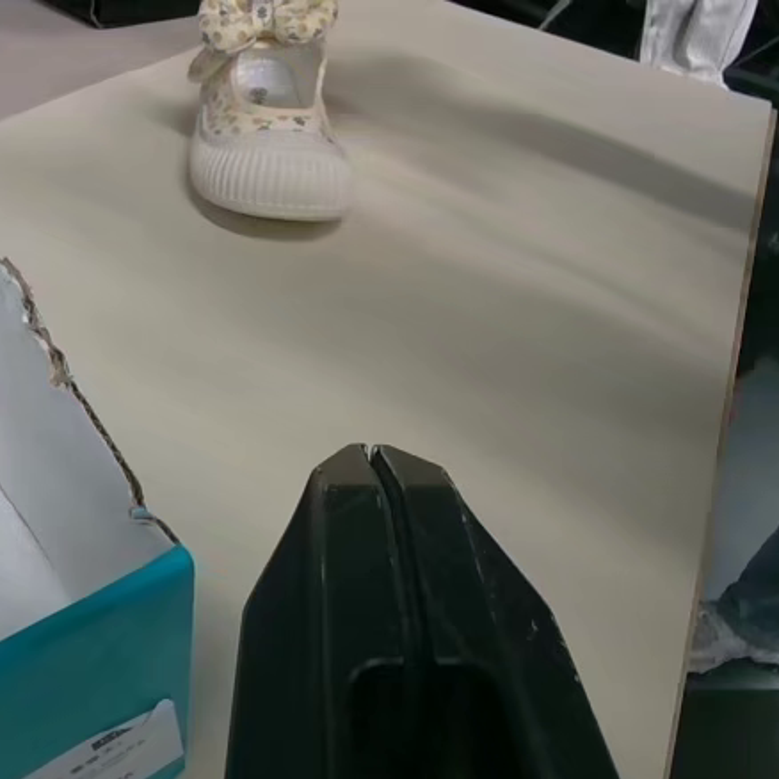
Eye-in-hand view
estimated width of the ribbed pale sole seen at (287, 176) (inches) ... 1.6
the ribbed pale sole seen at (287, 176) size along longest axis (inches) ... 3.0
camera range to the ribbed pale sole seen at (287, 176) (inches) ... 12.5
